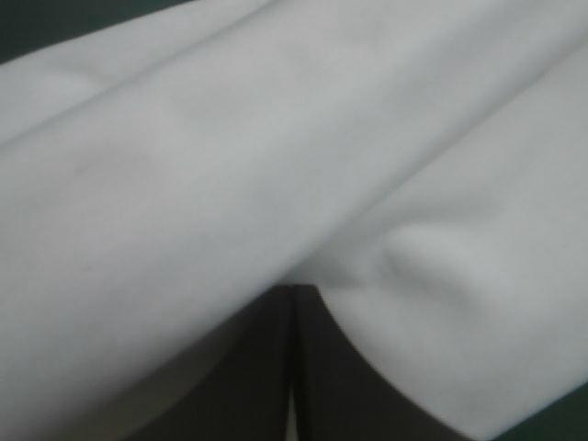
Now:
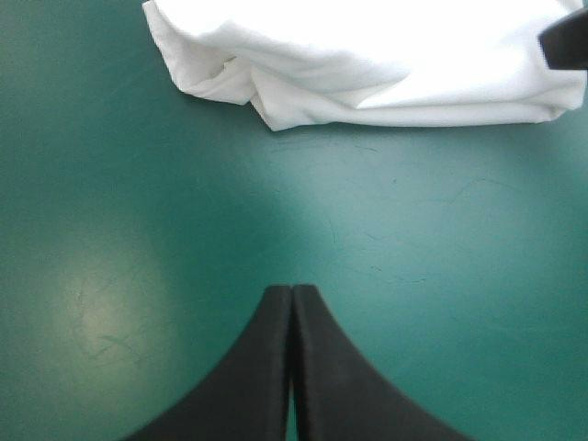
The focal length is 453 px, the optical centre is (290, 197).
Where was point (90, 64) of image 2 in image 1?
out of view
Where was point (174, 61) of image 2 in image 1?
out of view
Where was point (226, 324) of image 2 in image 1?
out of view
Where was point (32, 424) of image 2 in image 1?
out of view
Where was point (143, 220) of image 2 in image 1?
out of view
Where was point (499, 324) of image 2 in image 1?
out of view
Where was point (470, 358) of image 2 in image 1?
out of view
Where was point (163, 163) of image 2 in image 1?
out of view
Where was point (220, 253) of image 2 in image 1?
out of view
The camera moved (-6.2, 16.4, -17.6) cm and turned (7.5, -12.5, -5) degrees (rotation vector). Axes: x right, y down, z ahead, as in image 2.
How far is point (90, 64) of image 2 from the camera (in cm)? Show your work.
In image 1: out of view, so can't triangulate
Depth by eye ≈ 28.5 cm
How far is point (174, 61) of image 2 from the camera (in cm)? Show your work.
In image 1: out of view, so can't triangulate
Depth by eye ≈ 28.3 cm
